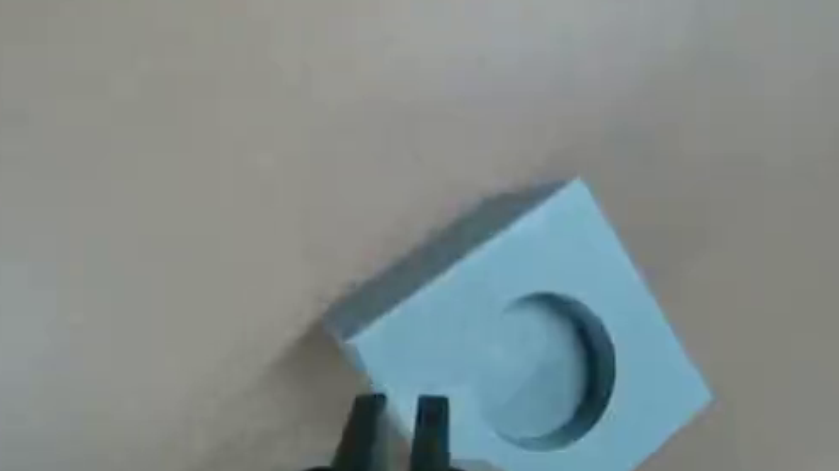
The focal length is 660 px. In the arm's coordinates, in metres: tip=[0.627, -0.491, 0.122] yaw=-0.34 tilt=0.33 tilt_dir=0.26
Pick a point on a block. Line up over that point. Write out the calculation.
Block: at (523, 313)
Spot straight below the gripper: (346, 357)
Offset right in the picture ≈ 0.051 m
Offset up in the picture ≈ 0.022 m
Picture right, in the arm's axes = (cos(yaw), sin(yaw)) = (cos(-0.34), sin(-0.34)) = (0.943, -0.333)
Picture up, in the arm's axes = (-sin(yaw), cos(yaw)) = (0.333, 0.943)
Move = offset right · picture right + offset up · picture up = 0.051 · (0.943, -0.333) + 0.022 · (0.333, 0.943) = (0.055, 0.004) m
Goal = tip + move = (0.627, -0.491) + (0.055, 0.004) = (0.682, -0.487) m
Distance to move = √(0.055² + 0.004²) = 0.055 m
Lined up before the move (within 0.02 m)? 0.055 ≥ 0.02, so no
